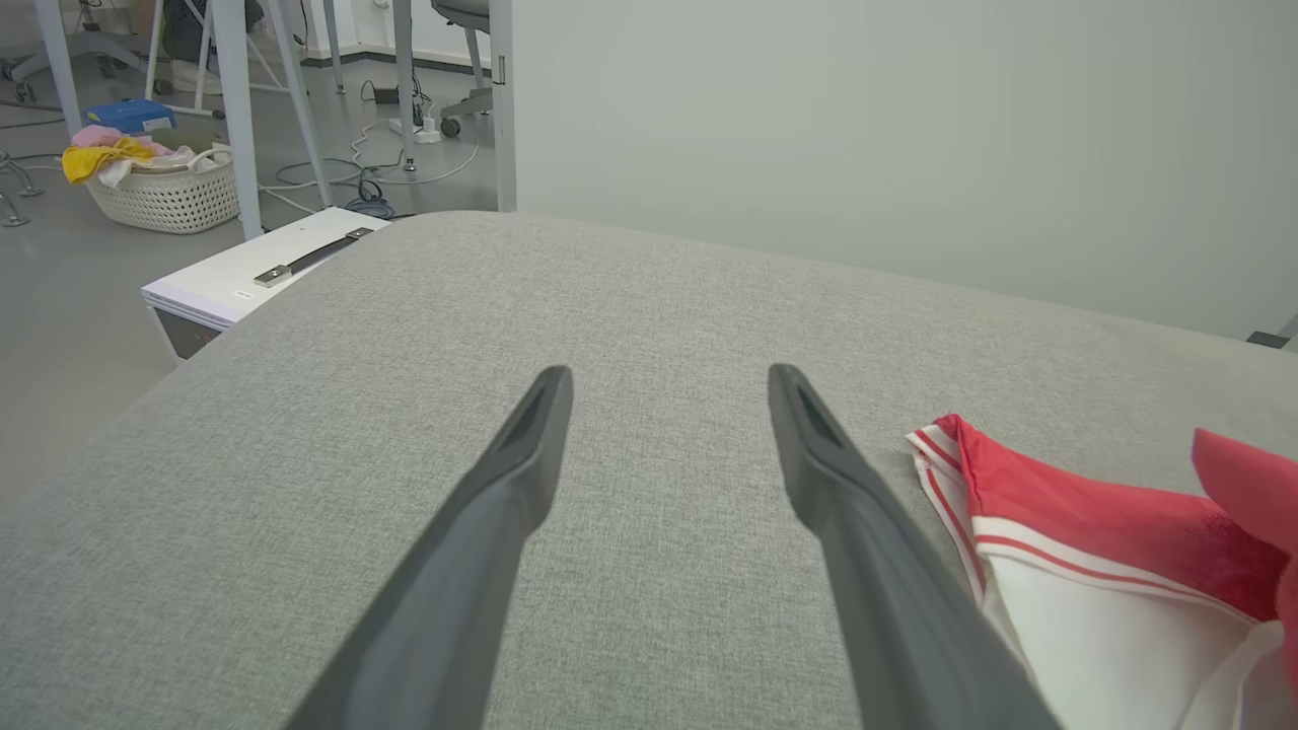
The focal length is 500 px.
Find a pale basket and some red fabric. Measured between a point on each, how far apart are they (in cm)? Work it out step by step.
Pale basket: pixel (183, 201), depth: about 101.8 cm
Red fabric: pixel (1160, 530), depth: about 23.5 cm
Gap in the image plane: about 131.5 cm
Depth gap = 101.8 - 23.5 = 78.3 cm
Total distance = sqrt(gap in the image plane^2 + depth gap^2) = sqrt(131.5^2 + 78.3^2) = 153.0 cm
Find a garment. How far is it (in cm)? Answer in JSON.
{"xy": [1129, 576], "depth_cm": 22.0}
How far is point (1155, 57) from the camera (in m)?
0.51
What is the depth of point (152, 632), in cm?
16.9
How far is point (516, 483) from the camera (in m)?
0.07
